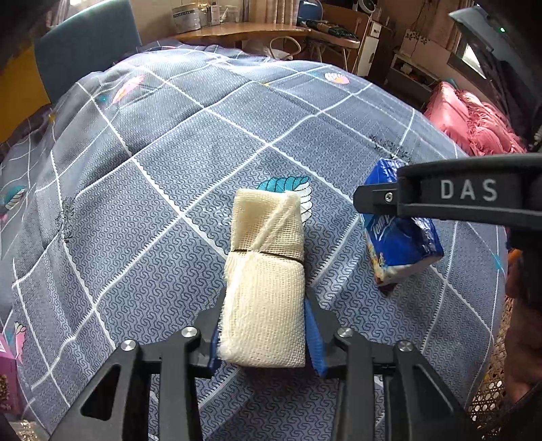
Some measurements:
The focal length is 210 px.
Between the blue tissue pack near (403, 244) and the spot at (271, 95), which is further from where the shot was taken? The spot at (271, 95).
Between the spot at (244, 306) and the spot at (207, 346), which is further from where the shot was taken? The spot at (244, 306).
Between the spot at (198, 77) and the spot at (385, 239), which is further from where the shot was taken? The spot at (198, 77).
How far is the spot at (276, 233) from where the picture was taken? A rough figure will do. About 12 cm.
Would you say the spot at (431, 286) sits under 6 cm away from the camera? No.
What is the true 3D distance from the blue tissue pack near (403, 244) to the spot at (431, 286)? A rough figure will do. About 8 cm.
